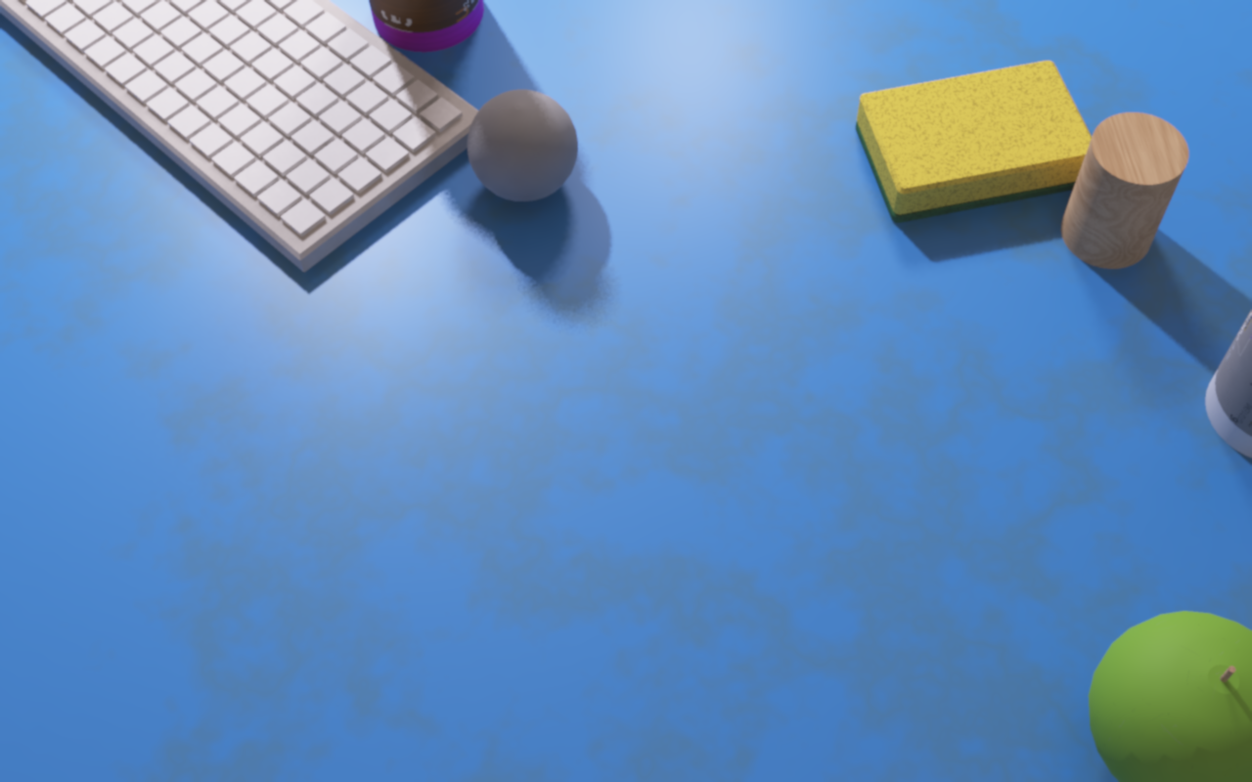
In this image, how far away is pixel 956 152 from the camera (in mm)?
761

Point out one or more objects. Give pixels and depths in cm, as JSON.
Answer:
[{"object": "ball", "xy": [522, 145], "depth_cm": 73.9}, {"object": "sponge", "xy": [972, 141], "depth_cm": 76.5}]

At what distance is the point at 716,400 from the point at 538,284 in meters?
0.11

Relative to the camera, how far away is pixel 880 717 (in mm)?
631

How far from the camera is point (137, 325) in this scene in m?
0.75

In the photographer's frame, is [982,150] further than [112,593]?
Yes

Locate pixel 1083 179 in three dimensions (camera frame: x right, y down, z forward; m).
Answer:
(0.221, -0.102, 0.725)

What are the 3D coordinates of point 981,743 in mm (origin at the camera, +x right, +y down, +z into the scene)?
(148, 147, 624)

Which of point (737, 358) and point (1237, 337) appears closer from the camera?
point (1237, 337)

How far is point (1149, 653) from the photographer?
1.884ft

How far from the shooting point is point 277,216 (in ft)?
2.51

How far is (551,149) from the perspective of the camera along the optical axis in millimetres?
744

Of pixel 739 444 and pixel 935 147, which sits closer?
pixel 739 444

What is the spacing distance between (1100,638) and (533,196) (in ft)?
1.13

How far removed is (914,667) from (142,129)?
19.37 inches

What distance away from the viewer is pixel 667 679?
64.3cm

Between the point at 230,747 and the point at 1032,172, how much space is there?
0.47 metres

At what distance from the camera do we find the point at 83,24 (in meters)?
0.84
